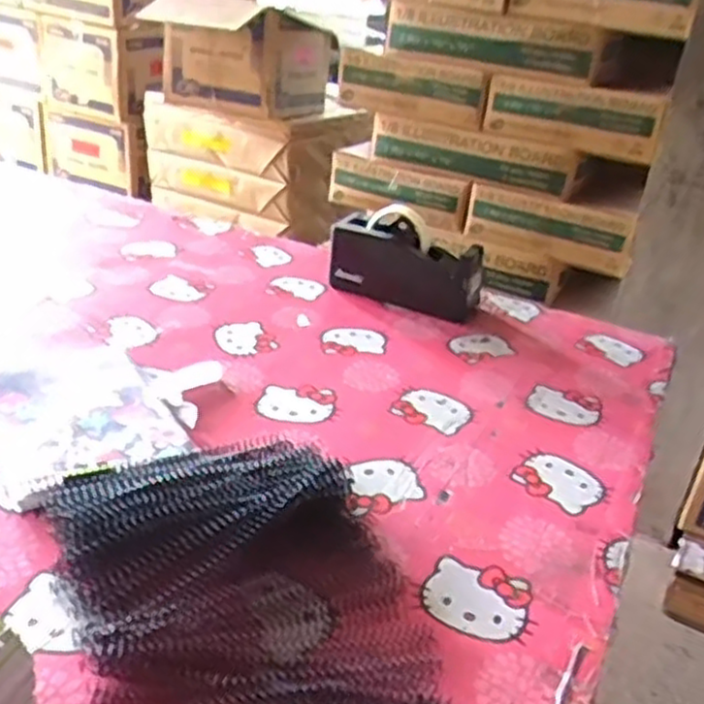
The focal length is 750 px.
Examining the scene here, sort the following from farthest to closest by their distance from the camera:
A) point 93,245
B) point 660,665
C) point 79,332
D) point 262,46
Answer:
point 262,46
point 660,665
point 93,245
point 79,332

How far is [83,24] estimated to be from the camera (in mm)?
2395

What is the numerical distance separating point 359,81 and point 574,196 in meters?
0.62

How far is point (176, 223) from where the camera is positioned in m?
1.22

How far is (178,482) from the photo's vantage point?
0.60 meters

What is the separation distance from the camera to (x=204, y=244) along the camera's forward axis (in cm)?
116.0

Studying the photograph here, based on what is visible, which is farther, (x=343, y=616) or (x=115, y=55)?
(x=115, y=55)

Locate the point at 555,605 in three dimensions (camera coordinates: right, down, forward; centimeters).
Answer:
(15.5, 19.3, 57.3)

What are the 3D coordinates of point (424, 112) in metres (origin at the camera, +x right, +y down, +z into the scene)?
(0.180, -0.597, 1.880)

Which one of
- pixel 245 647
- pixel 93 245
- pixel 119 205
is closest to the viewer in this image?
pixel 245 647

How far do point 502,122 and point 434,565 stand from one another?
1449 mm

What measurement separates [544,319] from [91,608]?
70.4 centimetres

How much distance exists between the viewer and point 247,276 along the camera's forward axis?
41.75 inches

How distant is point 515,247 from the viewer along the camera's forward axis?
1.88 metres

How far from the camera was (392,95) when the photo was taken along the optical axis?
6.246 ft

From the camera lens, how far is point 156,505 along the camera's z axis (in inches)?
22.78

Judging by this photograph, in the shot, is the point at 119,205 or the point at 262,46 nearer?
the point at 119,205

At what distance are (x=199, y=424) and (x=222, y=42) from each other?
5.023 ft

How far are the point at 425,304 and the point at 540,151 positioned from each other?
3.097ft

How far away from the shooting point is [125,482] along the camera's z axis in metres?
0.60

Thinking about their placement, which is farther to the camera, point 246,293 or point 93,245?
point 93,245

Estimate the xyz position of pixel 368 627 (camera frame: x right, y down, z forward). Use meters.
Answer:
(0.012, 0.193, 0.527)

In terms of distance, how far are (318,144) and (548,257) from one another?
34.81 inches
